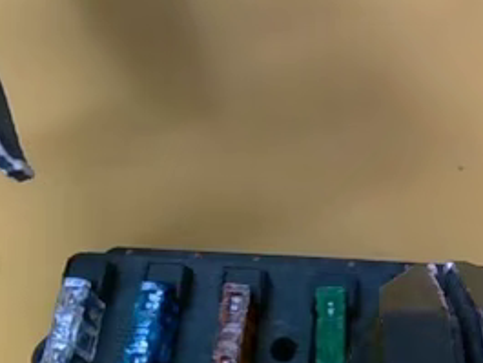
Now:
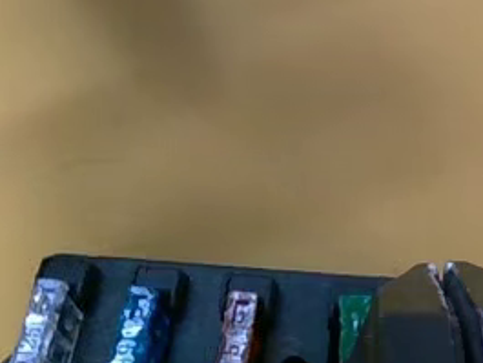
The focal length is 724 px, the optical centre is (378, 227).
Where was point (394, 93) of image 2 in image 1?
[375, 102]
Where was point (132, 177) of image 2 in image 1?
[145, 179]
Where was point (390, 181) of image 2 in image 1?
[373, 179]
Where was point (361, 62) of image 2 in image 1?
[346, 75]
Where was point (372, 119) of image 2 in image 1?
[356, 125]
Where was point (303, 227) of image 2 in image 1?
[296, 220]
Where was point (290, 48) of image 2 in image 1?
[283, 63]
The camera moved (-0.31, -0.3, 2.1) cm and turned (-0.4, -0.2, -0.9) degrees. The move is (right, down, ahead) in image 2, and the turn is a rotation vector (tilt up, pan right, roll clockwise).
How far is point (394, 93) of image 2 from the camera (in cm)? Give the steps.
Match in image 1: (375, 102)
Lens distortion: small
Corrected for the turn = (375, 102) rotated by (0.4, 0.2, 0.9) degrees = (380, 97)
Shift in x = 380 - 394 = -14 px
Pixels from centre = 380 - 378 = 2 px
Depth = (focal length * move right - pixels from centre * move ahead) / shift = (724 * (-0.31) - 2 * 2.1) / (-14) = (-224.44 - 4.2) / (-14) = -228.64 / (-14) = 16.3 cm
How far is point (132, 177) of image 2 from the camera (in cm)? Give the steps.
Match in image 1: (145, 179)
Lens distortion: small
Corrected for the turn = (145, 179) rotated by (0.4, 0.2, 0.9) degrees = (148, 170)
Shift in x = 148 - 132 = 16 px
Pixels from centre = 148 - 378 = -230 px
Depth = (focal length * move right - pixels from centre * move ahead) / shift = (724 * (-0.31) - (-230) * 2.1) / 16 = (-224.44 - (-483)) / 16 = 258.56 / 16 = 16.2 cm
